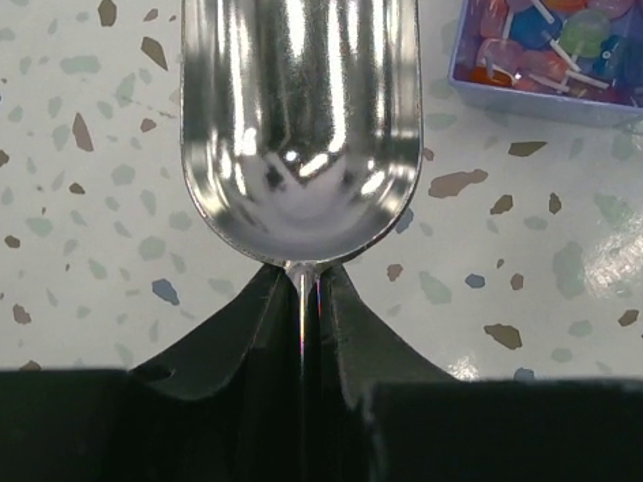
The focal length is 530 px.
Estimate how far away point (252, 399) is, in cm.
7.2
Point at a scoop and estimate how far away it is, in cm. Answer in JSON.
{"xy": [301, 64], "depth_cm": 12.2}
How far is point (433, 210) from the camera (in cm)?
28.2
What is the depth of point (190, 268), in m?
0.32
